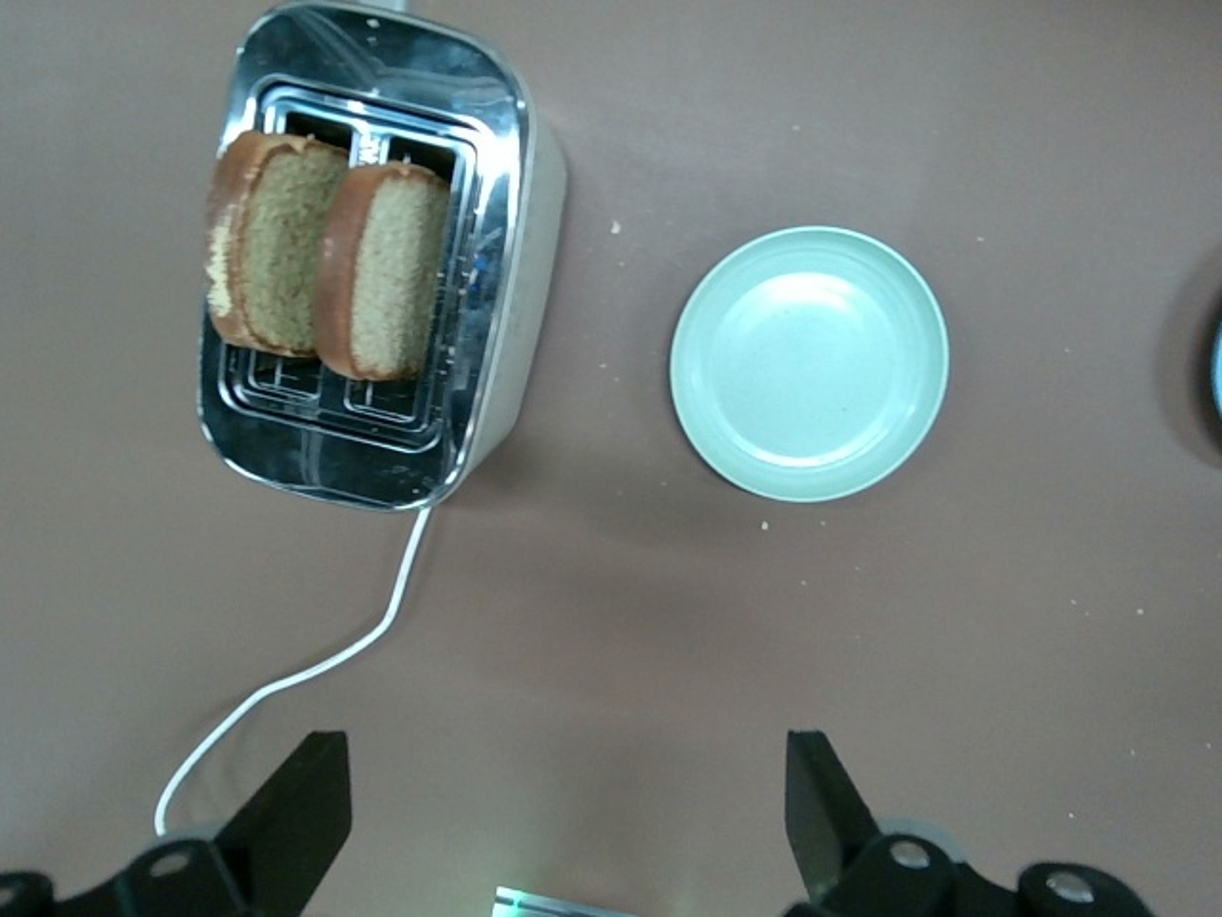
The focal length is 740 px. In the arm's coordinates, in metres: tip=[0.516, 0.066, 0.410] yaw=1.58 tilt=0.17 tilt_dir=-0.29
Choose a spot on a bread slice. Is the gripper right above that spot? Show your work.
Bread slice: pixel (277, 182)
Going straight down, the gripper lands at: (630, 413)
Offset right in the picture ≈ -0.153 m
Offset up in the picture ≈ 0.147 m
Picture right, in the arm's axes = (cos(yaw), sin(yaw)) = (cos(1.58), sin(1.58)) = (-0.009, 1.000)
Picture up, in the arm's axes = (-sin(yaw), cos(yaw)) = (-1.000, -0.009)
Move = offset right * picture right + offset up * picture up = -0.153 * (-0.009, 1.000) + 0.147 * (-1.000, -0.009) = (-0.146, -0.154) m
New position = tip + move = (0.516, 0.066) + (-0.146, -0.154) = (0.370, -0.088) m
Length of the move = sqrt((-0.146)^2 + (-0.154)^2) = 0.212 m
Lined up (within 0.02 m)? 0.212 >= 0.02, so no
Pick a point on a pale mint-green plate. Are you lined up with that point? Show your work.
Pale mint-green plate: pixel (812, 352)
Going straight down, the gripper lands at: (630, 413)
Offset right in the picture ≈ 0.136 m
Offset up in the picture ≈ 0.045 m
Picture right, in the arm's axes = (cos(yaw), sin(yaw)) = (cos(1.58), sin(1.58)) = (-0.009, 1.000)
Picture up, in the arm's axes = (-sin(yaw), cos(yaw)) = (-1.000, -0.009)
Move = offset right * picture right + offset up * picture up = 0.136 * (-0.009, 1.000) + 0.045 * (-1.000, -0.009) = (-0.046, 0.136) m
New position = tip + move = (0.516, 0.066) + (-0.046, 0.136) = (0.470, 0.202) m
Length of the move = sqrt((-0.046)^2 + 0.136^2) = 0.144 m
Lined up (within 0.02 m)? 0.144 >= 0.02, so no
